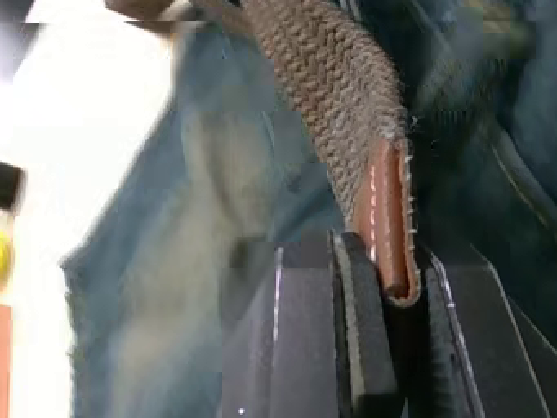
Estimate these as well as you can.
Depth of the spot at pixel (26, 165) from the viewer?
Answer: It's about 69.7 cm away.
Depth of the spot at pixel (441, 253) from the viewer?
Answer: It's about 7.6 cm away.
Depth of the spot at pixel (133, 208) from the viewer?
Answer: It's about 38.4 cm away.
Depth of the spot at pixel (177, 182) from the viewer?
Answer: It's about 33.9 cm away.
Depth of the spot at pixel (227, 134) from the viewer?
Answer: It's about 30.1 cm away.
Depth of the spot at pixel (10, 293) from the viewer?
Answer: It's about 60.9 cm away.
